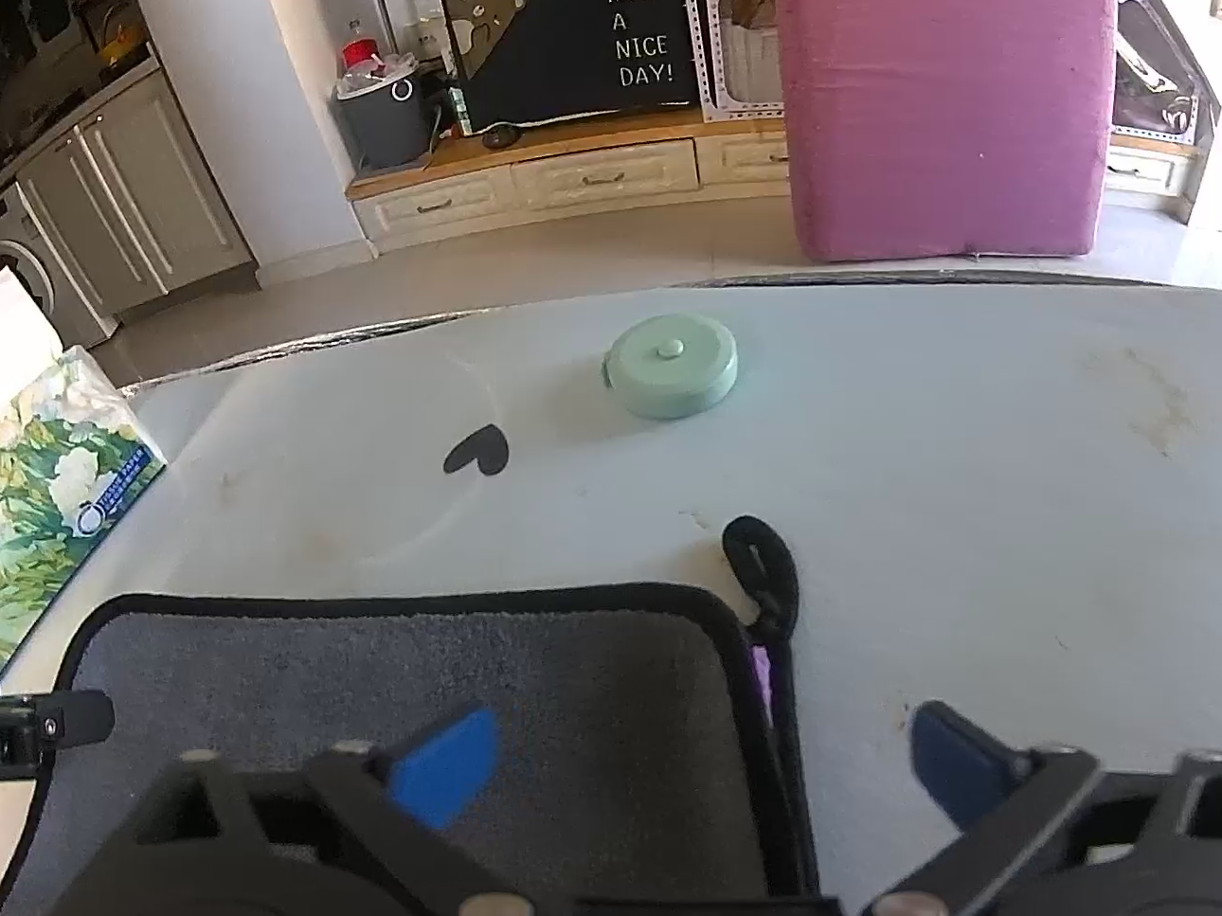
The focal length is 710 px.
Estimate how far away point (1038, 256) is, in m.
1.472
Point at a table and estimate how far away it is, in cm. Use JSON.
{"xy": [1073, 541], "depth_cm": 21.1}
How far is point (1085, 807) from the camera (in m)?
0.071
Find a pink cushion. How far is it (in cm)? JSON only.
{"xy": [950, 94], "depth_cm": 118.9}
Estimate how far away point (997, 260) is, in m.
1.478
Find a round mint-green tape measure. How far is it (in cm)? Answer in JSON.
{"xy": [673, 370], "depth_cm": 25.7}
